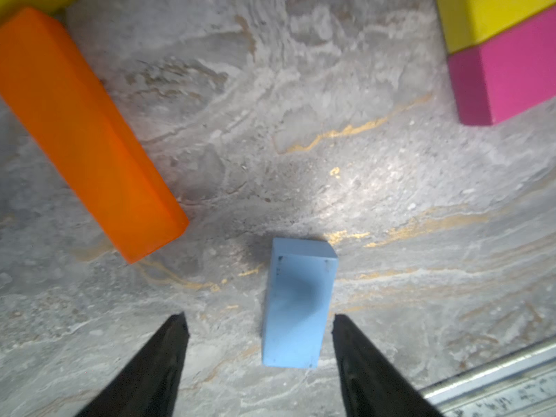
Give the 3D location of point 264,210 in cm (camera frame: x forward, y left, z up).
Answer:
(10.8, 0.7, 0.0)

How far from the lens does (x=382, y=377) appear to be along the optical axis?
0.07m

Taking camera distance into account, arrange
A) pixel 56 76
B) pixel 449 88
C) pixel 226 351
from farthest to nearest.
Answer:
pixel 226 351
pixel 449 88
pixel 56 76

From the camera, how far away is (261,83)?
0.294ft

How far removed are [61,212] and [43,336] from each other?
0.262 ft

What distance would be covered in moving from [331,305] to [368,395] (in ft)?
0.18

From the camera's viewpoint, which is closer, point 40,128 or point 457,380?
point 40,128

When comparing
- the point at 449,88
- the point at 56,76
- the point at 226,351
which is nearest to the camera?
the point at 56,76

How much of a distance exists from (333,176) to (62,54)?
10.7 centimetres

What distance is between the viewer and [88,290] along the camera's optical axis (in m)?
0.12

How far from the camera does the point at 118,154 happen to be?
0.08 meters

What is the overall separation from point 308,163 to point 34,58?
0.10 metres

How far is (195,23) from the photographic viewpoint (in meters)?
0.08

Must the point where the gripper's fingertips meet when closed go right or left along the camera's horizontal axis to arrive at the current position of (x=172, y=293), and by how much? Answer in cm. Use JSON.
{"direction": "left", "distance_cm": 4.8}

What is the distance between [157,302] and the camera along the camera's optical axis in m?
0.12

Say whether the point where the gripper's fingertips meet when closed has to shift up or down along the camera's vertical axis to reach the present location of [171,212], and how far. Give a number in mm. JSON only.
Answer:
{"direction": "up", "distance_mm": 45}

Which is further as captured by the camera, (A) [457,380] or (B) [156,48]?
(A) [457,380]

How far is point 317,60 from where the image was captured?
89 millimetres

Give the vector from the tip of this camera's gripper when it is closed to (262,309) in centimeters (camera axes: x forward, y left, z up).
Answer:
(3.0, 0.1, -0.5)

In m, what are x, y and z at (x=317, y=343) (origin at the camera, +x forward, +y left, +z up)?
(0.111, -0.017, -0.058)

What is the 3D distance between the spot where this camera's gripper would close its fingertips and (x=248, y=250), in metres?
0.03

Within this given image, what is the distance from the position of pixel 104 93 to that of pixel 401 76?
4.53 inches

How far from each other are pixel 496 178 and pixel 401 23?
7.6 centimetres

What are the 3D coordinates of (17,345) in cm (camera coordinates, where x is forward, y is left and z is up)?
(12.7, 15.2, -7.5)

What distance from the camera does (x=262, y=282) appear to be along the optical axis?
0.12 metres

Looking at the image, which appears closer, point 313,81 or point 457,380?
point 313,81

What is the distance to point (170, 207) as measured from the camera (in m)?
0.09
